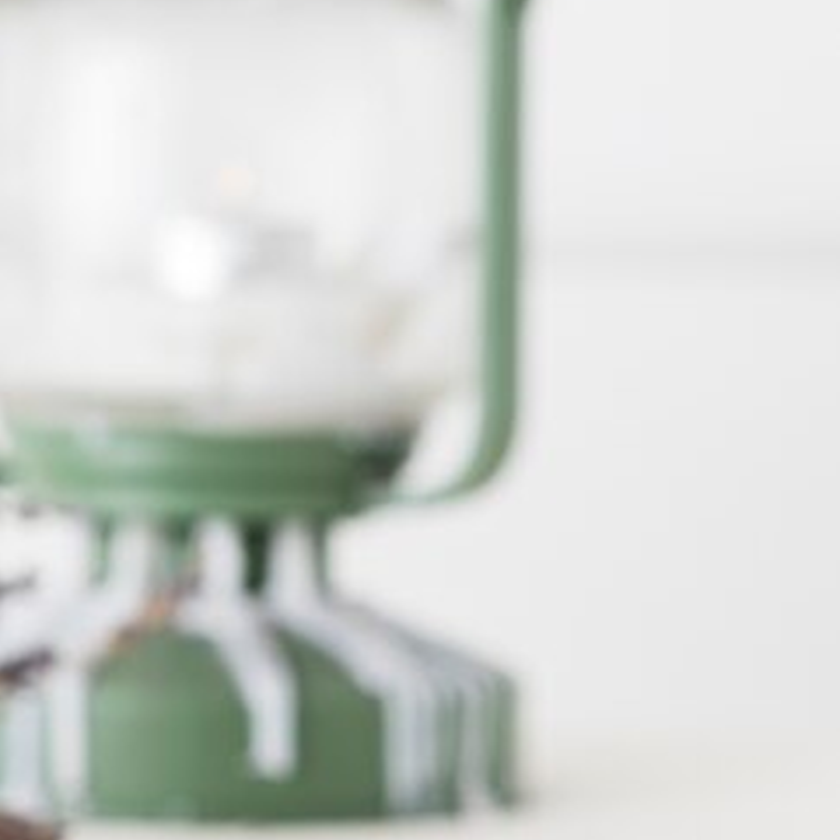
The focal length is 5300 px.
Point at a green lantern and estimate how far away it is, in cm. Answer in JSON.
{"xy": [225, 271], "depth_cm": 108.9}
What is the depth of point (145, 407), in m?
1.10
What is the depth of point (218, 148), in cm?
109.9
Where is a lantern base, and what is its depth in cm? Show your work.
Pixel: (246, 705)
Edges: (8, 698), (512, 719)
Size in the image = sqrt((512 - 8)^2 + (719 - 698)^2) = 504 px
Physical size ≈ 10.3 cm
Distance = focal length * physical size / size in the image = 5300 * 10.3 / 504 = 108.3 cm
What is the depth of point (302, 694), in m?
1.08
